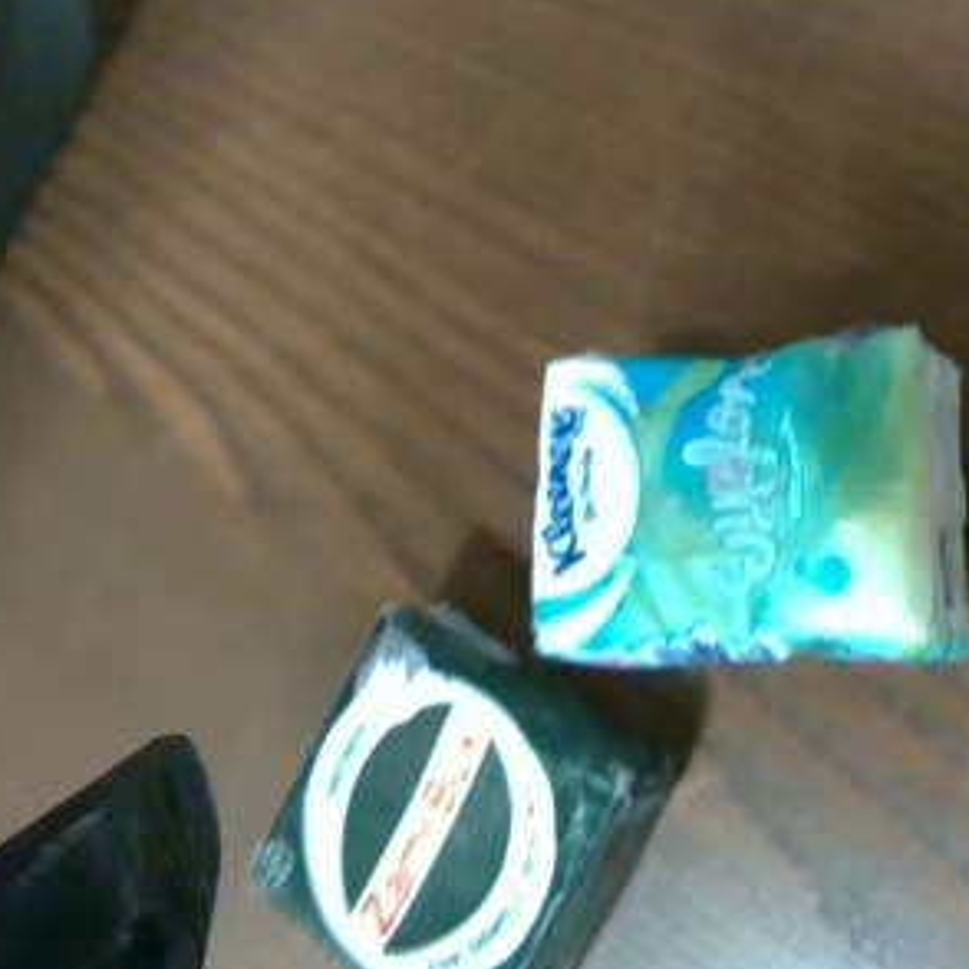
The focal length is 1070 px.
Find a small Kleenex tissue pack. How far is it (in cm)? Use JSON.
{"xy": [753, 509], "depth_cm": 17.4}
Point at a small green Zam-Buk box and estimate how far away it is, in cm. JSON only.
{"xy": [476, 802], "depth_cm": 19.6}
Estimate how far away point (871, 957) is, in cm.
18.6
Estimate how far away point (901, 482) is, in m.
0.17
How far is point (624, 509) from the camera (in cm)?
18.1
